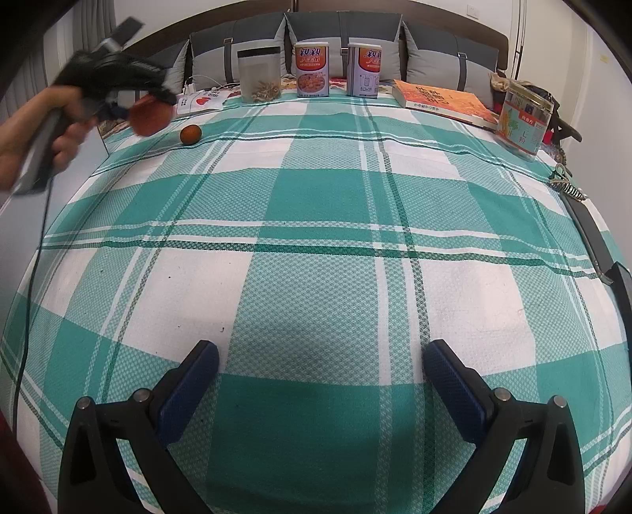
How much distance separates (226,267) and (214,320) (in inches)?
1.42

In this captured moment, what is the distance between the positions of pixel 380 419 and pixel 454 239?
0.128m

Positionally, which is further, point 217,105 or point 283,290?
point 217,105

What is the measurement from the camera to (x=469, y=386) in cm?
6.6

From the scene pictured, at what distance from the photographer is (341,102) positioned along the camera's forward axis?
349 mm

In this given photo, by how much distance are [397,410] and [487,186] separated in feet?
0.757

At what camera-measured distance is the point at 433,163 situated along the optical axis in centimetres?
21.7

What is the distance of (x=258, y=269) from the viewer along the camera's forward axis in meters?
0.140

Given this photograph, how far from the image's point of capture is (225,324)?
0.389 feet

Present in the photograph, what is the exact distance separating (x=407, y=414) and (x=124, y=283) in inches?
7.59

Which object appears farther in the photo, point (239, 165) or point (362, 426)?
point (239, 165)

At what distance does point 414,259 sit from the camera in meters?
0.142

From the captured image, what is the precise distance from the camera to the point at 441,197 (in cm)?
18.0

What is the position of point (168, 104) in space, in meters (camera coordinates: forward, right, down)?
(0.206, -0.189, -0.210)

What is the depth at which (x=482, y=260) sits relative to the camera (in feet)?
0.462

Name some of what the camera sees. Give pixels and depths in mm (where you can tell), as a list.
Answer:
- small printed tin (524, 120)
- apple (152, 111): 194 mm
- small orange fruit (190, 135): 257 mm

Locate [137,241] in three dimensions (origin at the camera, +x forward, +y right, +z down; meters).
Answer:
(0.157, -0.148, -0.025)

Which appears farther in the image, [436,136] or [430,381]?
[436,136]
